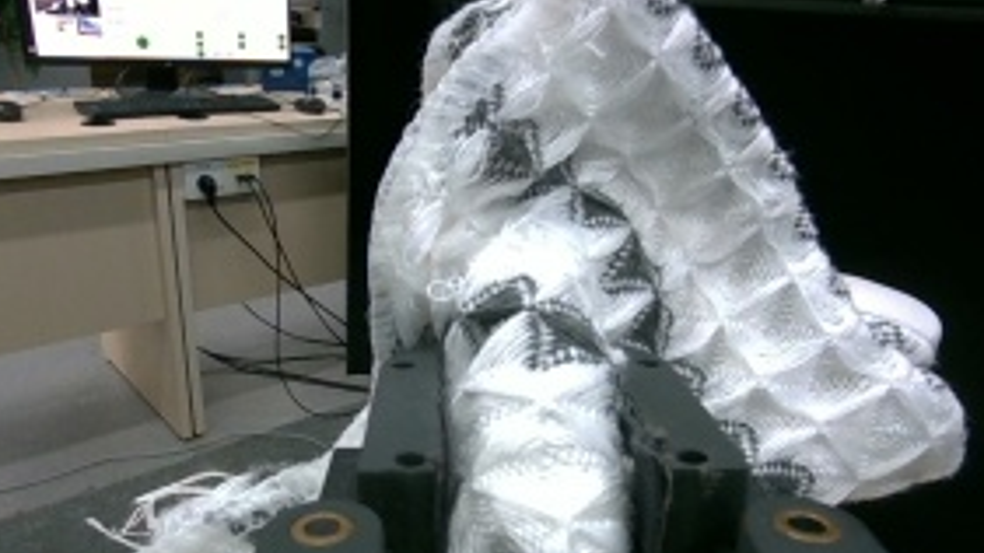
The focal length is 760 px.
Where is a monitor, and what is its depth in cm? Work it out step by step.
Location: (166, 8)
Edge pixels: (19, 12), (288, 12)
Apparent span = 288 - 19 = 269 px
True span: about 58.7 cm
Depth = focal length * true span / apparent span = 760 * 58.7 / 269 = 165.8 cm
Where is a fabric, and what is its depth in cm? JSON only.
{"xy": [593, 236], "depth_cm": 11.6}
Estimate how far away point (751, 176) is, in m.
0.122
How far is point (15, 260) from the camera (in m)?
1.425
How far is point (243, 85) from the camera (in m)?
1.958
